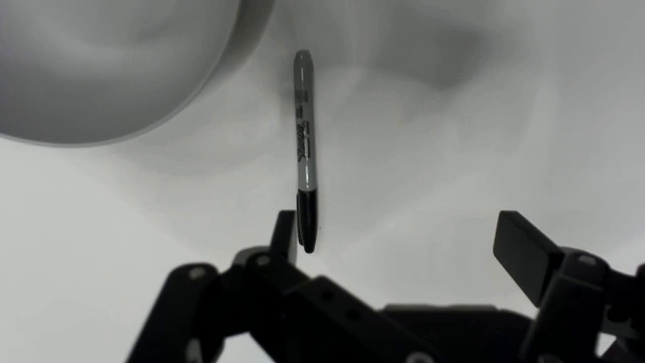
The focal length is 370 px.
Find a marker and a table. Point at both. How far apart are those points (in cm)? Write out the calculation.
Marker: at (305, 146), depth ≈ 23.8 cm
Table: at (100, 262), depth ≈ 27.8 cm
Difference in the image plane ≈ 17.7 cm
Depth difference = 27.8 - 23.8 = 4.0 cm
Distance = sqrt(difference in the image plane^2 + depth difference^2) = sqrt(17.7^2 + 4.0^2) = 18.1 cm
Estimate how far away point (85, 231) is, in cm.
26.7
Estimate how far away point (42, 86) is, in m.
0.194
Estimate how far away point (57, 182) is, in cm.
25.3
